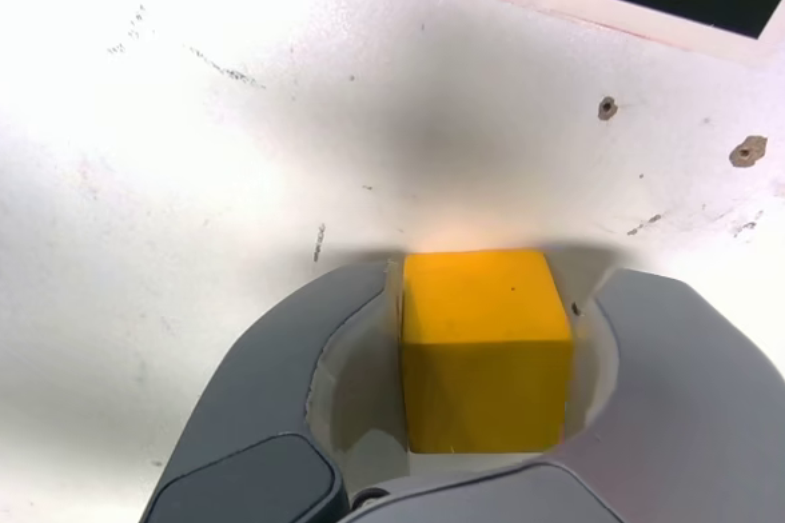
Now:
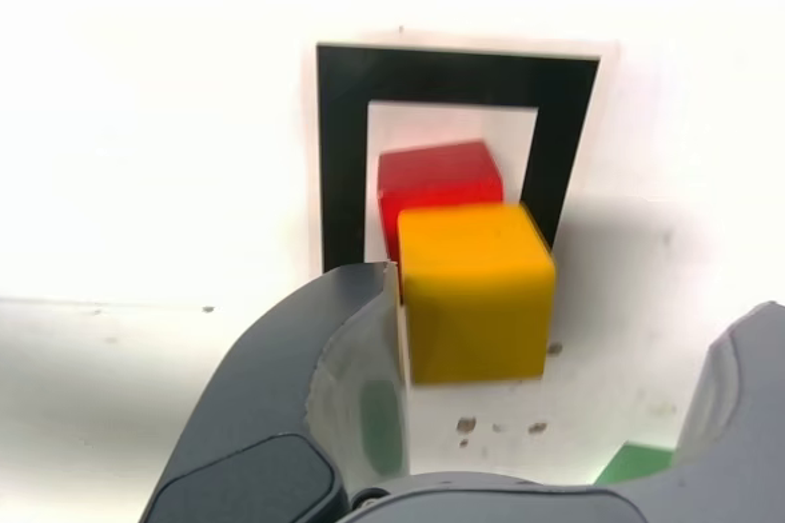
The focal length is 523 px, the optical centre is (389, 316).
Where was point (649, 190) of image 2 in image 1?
out of view
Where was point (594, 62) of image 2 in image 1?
out of view
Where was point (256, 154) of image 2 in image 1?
out of view
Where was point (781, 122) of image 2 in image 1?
out of view
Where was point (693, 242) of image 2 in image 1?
out of view
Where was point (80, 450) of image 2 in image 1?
out of view
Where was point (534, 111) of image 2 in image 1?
out of view
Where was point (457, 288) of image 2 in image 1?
moved
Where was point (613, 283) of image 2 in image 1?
out of view
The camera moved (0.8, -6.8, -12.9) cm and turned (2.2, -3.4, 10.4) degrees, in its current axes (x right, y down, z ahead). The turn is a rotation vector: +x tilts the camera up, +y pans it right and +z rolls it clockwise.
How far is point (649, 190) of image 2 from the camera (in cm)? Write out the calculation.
Match in image 1: out of view, so can't triangulate
Depth: about 20.7 cm
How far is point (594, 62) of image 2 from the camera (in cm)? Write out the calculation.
Match in image 1: out of view, so can't triangulate
Depth: about 17.9 cm
